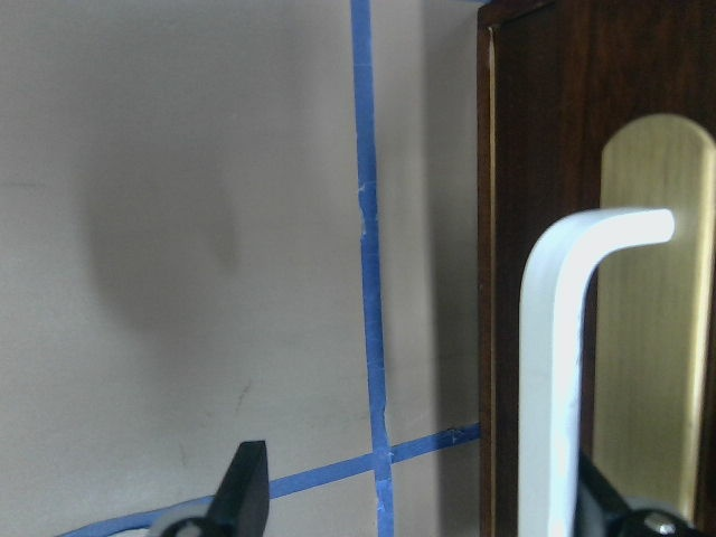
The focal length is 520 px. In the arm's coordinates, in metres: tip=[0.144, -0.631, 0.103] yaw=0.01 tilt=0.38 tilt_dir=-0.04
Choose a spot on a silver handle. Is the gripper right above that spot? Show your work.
Silver handle: pixel (553, 368)
Where the gripper would land: (306, 360)
Gap right in the picture ≈ 0.024 m
Gap up in the picture ≈ 0.037 m
Picture right, in the arm's axes = (cos(yaw), sin(yaw)) = (cos(0.01), sin(0.01)) = (1.000, 0.010)
Picture up, in the arm's axes = (-sin(yaw), cos(yaw)) = (-0.010, 1.000)
Move = gap right × picture right + gap up × picture up = 0.024 × (1.000, 0.010) + 0.037 × (-0.010, 1.000) = (0.024, 0.037) m
Goal = tip + move = (0.144, -0.631) + (0.024, 0.037) = (0.168, -0.594) m
Length of the move = √(0.024² + 0.037²) = 0.044 m
Lined up (within 0.02 m)? 0.044 ≥ 0.02, so no
